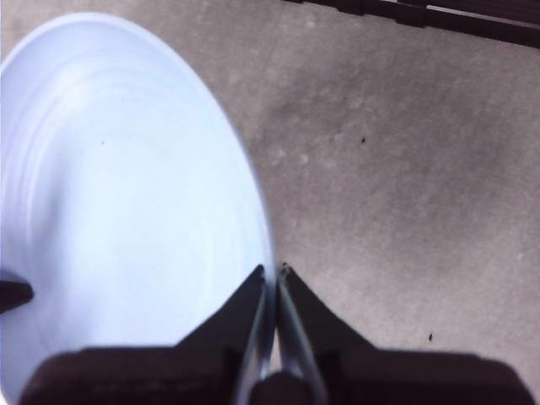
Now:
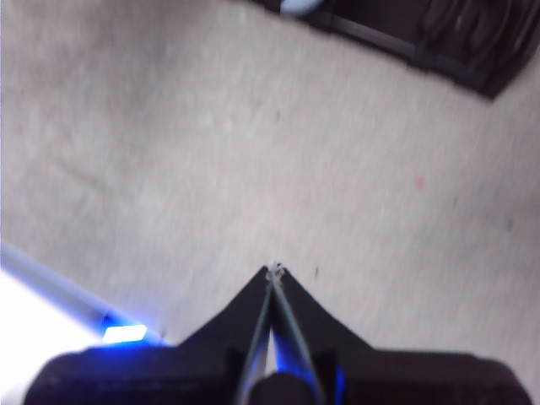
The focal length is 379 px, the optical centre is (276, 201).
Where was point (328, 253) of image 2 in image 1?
[442, 317]
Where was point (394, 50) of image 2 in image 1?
[519, 36]
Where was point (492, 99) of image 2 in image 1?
out of view
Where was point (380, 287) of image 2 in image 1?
[517, 363]
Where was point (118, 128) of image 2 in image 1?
hidden
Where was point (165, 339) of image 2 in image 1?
hidden
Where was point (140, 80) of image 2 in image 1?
hidden
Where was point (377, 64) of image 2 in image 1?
[495, 57]
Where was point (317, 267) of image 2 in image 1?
[429, 335]
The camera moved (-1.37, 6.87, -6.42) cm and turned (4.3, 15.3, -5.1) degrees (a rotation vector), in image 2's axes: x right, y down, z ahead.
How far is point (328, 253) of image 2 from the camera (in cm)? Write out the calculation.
In image 1: (442, 317)
Lens distortion: small
Corrected for the turn = (442, 317) rotated by (-4.3, -15.3, 5.1) degrees = (323, 349)
Parallax in y = 349 − 253 = 96 px
Pixels from centre = 349 − 201 = 148 px
Depth = (focal length × move down − pixels from centre × move ahead) / parallax = (379 × 6.87 − 148 × (-6.42)) / 96 = (2603.73 − (-950.16)) / 96 = 3553.89 / 96 = 37.0 cm
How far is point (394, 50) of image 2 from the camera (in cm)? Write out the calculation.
In image 1: (519, 36)
Lens distortion: small
Corrected for the turn = (519, 36) rotated by (-4.3, -15.3, 5.1) degrees = (401, 101)
Parallax in y = 101 − 50 = 51 px
Pixels from centre = 101 − 201 = -100 px
Depth = (focal length × move down − pixels from centre × move ahead) / parallax = (379 × 6.87 − (-100) × (-6.42)) / 51 = (2603.73 − 642) / 51 = 1961.73 / 51 = 38.5 cm
